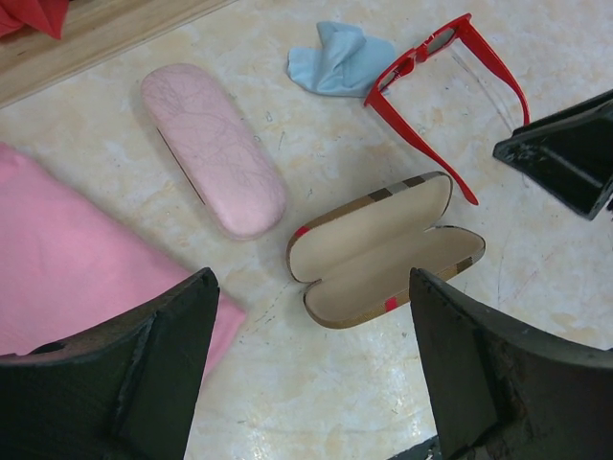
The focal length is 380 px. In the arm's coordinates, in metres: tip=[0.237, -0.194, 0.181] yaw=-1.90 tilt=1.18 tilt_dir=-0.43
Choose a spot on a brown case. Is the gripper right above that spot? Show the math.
Brown case: at (354, 254)
Spot straight below the gripper: (273, 312)
Offset right in the picture ~ 0.069 m
Offset up in the picture ~ 0.050 m
Picture right, in the arm's axes = (cos(yaw), sin(yaw)) = (cos(-1.90), sin(-1.90)) = (-0.323, -0.946)
Picture up, in the arm's axes = (-sin(yaw), cos(yaw)) = (0.946, -0.323)
Move = offset right * picture right + offset up * picture up = 0.069 * (-0.323, -0.946) + 0.050 * (0.946, -0.323) = (0.025, -0.081) m
Target = tip + move = (0.237, -0.194) + (0.025, -0.081) = (0.262, -0.275) m
Length of the move = sqrt(0.025**2 + (-0.081)**2) = 0.085 m
Lined up (within 0.02 m)? 0.085 >= 0.02, so no
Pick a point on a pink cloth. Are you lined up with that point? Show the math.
Pink cloth: at (75, 270)
Spot straight below the gripper: (273, 312)
Offset right in the picture ~ -0.141 m
Offset up in the picture ~ 0.024 m
Picture right, in the arm's axes = (cos(yaw), sin(yaw)) = (cos(-1.90), sin(-1.90)) = (-0.323, -0.946)
Picture up, in the arm's axes = (-sin(yaw), cos(yaw)) = (0.946, -0.323)
Move = offset right * picture right + offset up * picture up = -0.141 * (-0.323, -0.946) + 0.024 * (0.946, -0.323) = (0.068, 0.126) m
Target = tip + move = (0.237, -0.194) + (0.068, 0.126) = (0.305, -0.068) m
Length of the move = sqrt(0.068**2 + 0.126**2) = 0.143 m
Lined up (within 0.02 m)? 0.143 >= 0.02, so no
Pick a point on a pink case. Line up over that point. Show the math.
Pink case: at (215, 150)
Spot straight below the gripper: (273, 312)
Offset right in the picture ~ -0.051 m
Offset up in the picture ~ 0.118 m
Picture right, in the arm's axes = (cos(yaw), sin(yaw)) = (cos(-1.90), sin(-1.90)) = (-0.323, -0.946)
Picture up, in the arm's axes = (-sin(yaw), cos(yaw)) = (0.946, -0.323)
Move = offset right * picture right + offset up * picture up = -0.051 * (-0.323, -0.946) + 0.118 * (0.946, -0.323) = (0.128, 0.010) m
Target = tip + move = (0.237, -0.194) + (0.128, 0.010) = (0.365, -0.184) m
Length of the move = sqrt(0.128**2 + 0.010**2) = 0.128 m
Already lined up (within 0.02 m)? 0.128 >= 0.02, so no
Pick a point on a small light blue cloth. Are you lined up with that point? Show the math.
Small light blue cloth: at (348, 64)
Spot straight below the gripper: (273, 312)
Offset right in the picture ~ 0.065 m
Offset up in the picture ~ 0.237 m
Picture right, in the arm's axes = (cos(yaw), sin(yaw)) = (cos(-1.90), sin(-1.90)) = (-0.323, -0.946)
Picture up, in the arm's axes = (-sin(yaw), cos(yaw)) = (0.946, -0.323)
Move = offset right * picture right + offset up * picture up = 0.065 * (-0.323, -0.946) + 0.237 * (0.946, -0.323) = (0.203, -0.138) m
Target = tip + move = (0.237, -0.194) + (0.203, -0.138) = (0.440, -0.332) m
Length of the move = sqrt(0.203**2 + (-0.138)**2) = 0.245 m
Lined up (within 0.02 m)? 0.245 >= 0.02, so no
